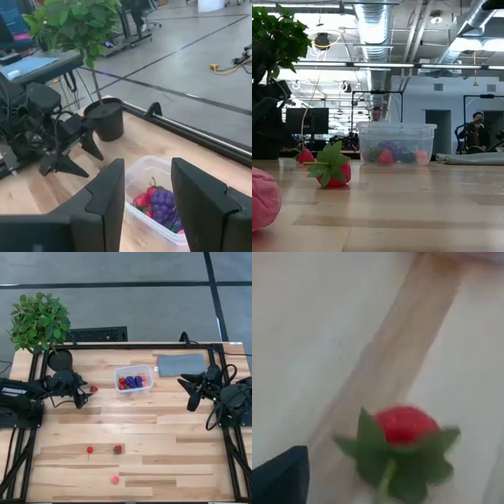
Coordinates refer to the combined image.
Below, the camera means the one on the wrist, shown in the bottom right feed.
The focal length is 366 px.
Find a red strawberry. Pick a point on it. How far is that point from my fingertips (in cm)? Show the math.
Where the fingertips would meet: pixel (408, 460), depth ~ 11.0 cm
Red strawberry: pixel (398, 438), depth ~ 12.6 cm
Forward = object depth - fingertip depth = 12.6 - 11.0 = 1.6 cm
Right of the fingertips ~ -0.2 cm
Down from the fingertips ~ -0.5 cm
Total distance = sqrt(forward**2 + right**2 + down**2) = sqrt(1.6**2 + (-0.2)**2 + (-0.5)**2) = 1.7 cm
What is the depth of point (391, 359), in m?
0.17
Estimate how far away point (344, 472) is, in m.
0.14
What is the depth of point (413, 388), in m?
0.16
